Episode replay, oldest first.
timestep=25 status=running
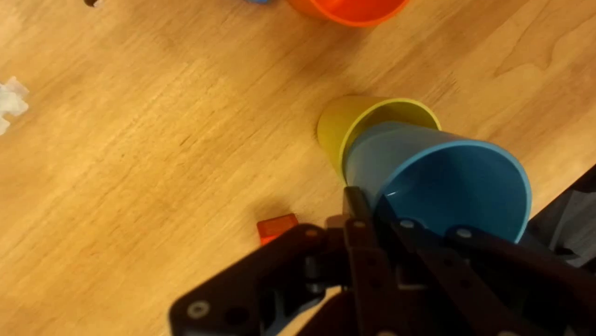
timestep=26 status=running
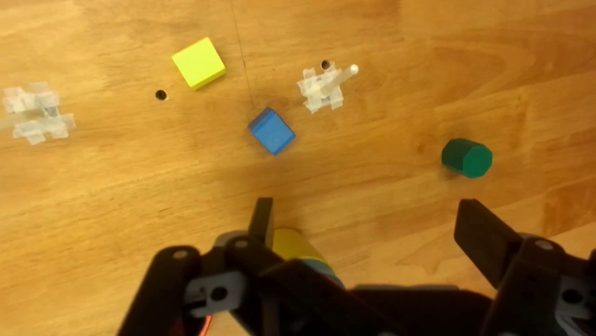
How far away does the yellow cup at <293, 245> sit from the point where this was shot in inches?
13.3 in

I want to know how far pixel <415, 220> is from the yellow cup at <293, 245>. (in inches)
6.8 in

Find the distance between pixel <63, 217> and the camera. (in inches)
12.5 in

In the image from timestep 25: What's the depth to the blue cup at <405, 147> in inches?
5.9 in

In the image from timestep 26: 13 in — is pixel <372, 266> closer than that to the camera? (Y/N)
N

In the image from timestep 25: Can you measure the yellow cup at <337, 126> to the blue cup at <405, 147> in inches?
3.5 in

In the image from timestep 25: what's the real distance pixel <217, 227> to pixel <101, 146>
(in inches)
4.5 in

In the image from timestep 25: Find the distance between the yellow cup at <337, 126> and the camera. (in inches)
9.2 in

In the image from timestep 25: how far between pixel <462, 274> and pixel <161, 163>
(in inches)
9.6 in

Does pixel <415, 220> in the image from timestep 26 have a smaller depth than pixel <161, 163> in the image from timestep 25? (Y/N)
N

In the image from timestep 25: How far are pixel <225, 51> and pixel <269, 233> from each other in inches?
6.0 in

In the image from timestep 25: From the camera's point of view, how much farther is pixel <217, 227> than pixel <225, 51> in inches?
2.0 in

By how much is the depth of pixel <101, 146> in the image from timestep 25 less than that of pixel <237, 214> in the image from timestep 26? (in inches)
4.0 in

